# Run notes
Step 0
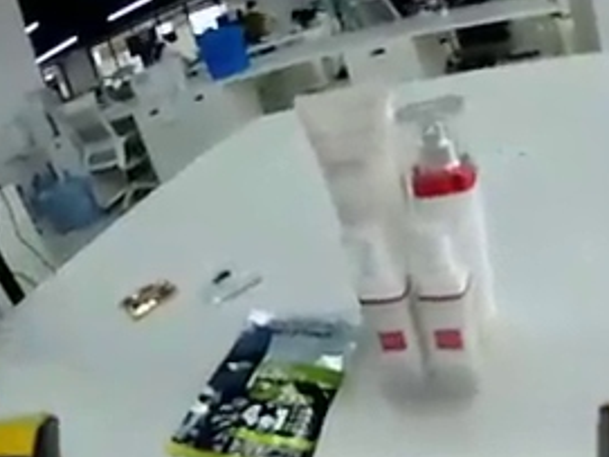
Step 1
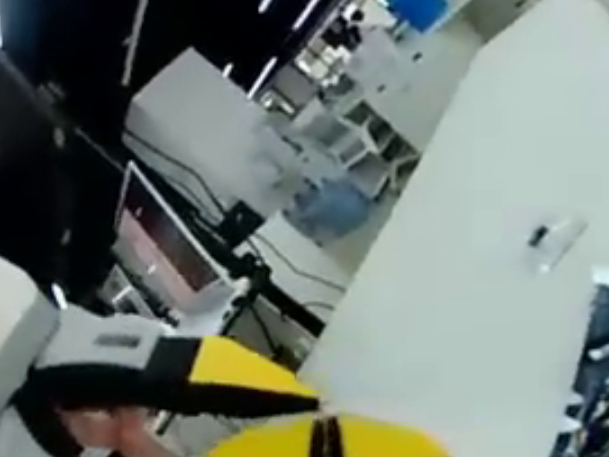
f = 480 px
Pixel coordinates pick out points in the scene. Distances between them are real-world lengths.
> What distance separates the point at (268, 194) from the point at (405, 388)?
4316 mm
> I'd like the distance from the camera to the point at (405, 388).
403 mm
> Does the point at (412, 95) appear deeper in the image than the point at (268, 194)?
No
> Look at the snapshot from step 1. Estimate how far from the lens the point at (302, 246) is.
2321 mm
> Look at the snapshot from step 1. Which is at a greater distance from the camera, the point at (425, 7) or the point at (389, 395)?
The point at (425, 7)
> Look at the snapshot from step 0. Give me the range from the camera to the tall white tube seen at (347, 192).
284 mm
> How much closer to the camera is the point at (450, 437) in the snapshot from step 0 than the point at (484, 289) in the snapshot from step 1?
161 mm
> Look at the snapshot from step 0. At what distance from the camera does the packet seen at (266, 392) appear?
326 mm
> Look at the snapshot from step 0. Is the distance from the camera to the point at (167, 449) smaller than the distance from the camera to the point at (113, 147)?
Yes
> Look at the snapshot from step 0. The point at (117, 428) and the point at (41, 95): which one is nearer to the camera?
The point at (117, 428)
